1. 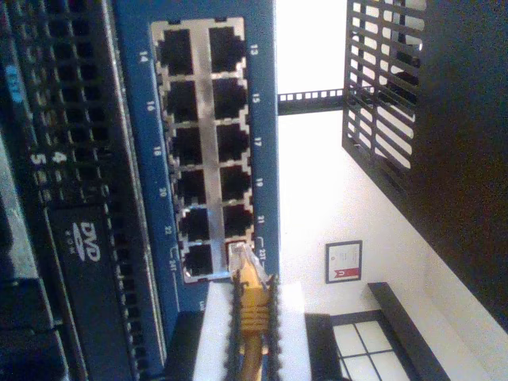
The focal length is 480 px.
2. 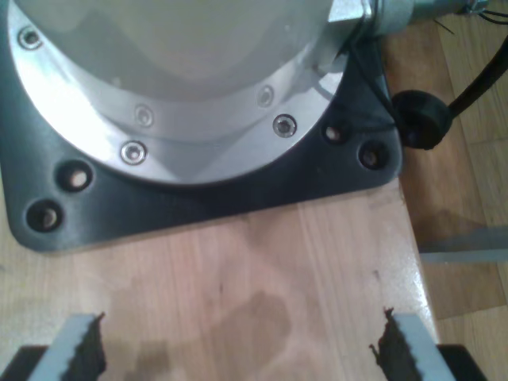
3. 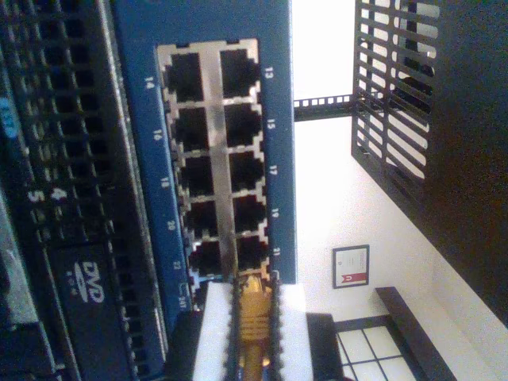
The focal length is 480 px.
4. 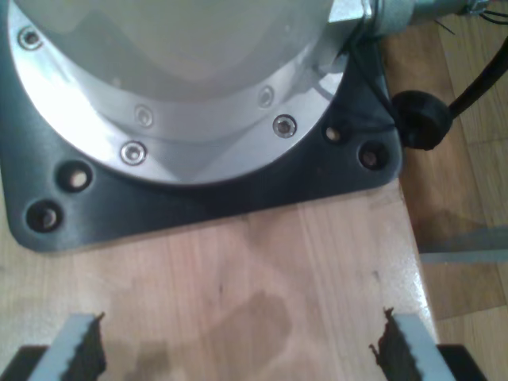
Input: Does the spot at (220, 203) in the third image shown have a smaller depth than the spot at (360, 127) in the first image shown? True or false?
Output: True
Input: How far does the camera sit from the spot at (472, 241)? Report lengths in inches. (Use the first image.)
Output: 12.7 in
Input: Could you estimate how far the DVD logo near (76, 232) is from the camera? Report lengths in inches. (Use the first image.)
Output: 5.6 in
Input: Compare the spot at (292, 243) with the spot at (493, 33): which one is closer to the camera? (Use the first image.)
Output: The spot at (493, 33)
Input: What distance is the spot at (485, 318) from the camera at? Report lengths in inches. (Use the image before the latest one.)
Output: 136.7 in
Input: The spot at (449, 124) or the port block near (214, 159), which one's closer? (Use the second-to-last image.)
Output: The port block near (214, 159)
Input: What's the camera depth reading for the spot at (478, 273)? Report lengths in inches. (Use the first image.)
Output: 12.5 in
